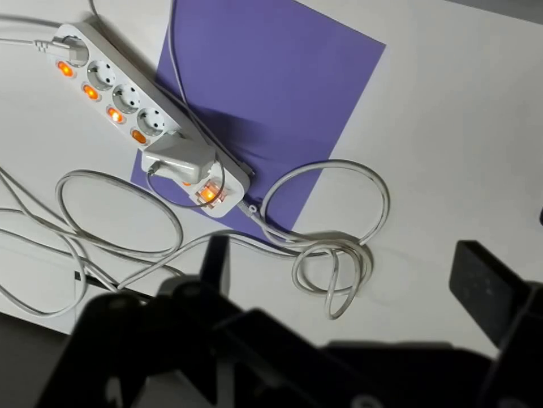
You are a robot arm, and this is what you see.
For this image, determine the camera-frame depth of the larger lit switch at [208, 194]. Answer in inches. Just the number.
22.9
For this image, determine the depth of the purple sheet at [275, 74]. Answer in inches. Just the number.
20.9
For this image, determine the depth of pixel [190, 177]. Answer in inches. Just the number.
19.2
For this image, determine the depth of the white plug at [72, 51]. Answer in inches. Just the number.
20.1
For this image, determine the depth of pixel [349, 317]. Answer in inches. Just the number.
27.1
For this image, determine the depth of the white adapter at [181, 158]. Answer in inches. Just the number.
19.2
